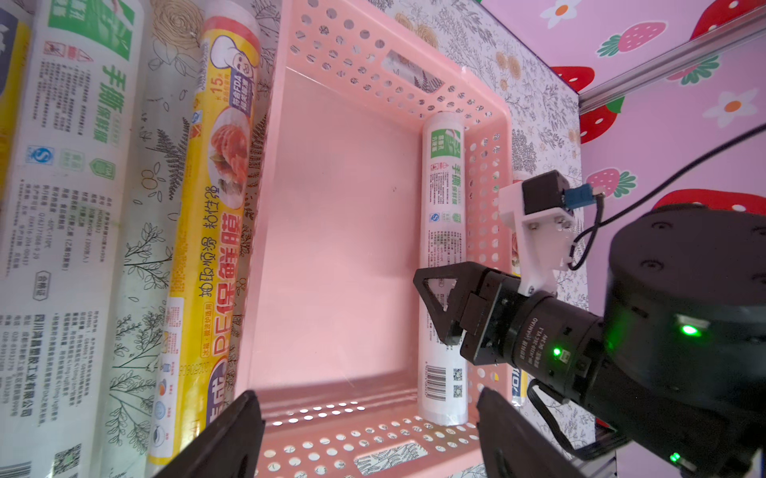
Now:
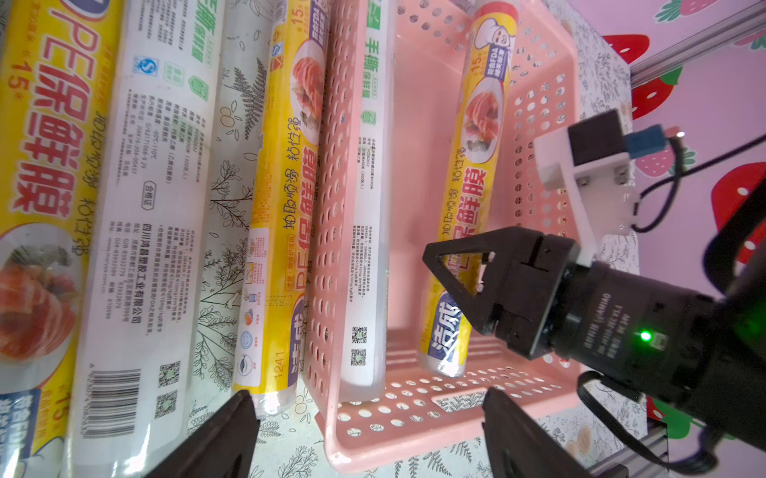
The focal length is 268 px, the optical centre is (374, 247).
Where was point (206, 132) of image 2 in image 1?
[113, 209]
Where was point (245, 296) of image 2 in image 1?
[161, 365]
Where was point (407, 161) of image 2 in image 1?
[345, 206]
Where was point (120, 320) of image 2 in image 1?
[8, 415]
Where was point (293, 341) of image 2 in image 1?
[211, 406]
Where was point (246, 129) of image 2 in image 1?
[170, 189]
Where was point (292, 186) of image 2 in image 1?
[209, 254]
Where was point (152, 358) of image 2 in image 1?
[45, 448]
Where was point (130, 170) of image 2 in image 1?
[21, 262]
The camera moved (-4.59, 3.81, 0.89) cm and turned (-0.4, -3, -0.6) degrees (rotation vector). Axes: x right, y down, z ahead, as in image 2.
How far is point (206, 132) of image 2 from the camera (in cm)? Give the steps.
Match in image 1: (113, 209)
Lens distortion: small
With the camera's turn undone = (113, 209) rotated by (0.4, 3, 0.6) degrees = (139, 206)
Disparity in y = 206 - 132 = 74 px
Pixels from centre = 206 - 247 = -41 px
Depth = (focal length * move down - pixels from centre * move ahead) / disparity = (268 * 3.81 - (-41) * 0.89) / 74 = (1021.08 - (-36.49)) / 74 = 1057.57 / 74 = 14.3 cm
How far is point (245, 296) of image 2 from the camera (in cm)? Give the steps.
Match in image 1: (161, 365)
Lens distortion: small
With the camera's turn undone = (161, 365) rotated by (0.4, 3, 0.6) degrees = (182, 356)
Disparity in x = 182 - 245 = -63 px
Pixels from centre = 182 - 374 = -192 px
Depth = (focal length * move right - pixels from centre * move ahead) / disparity = (268 * (-4.59) - (-192) * 0.89) / (-63) = (-1230.12 - (-170.88)) / (-63) = -1059.24 / (-63) = 16.8 cm
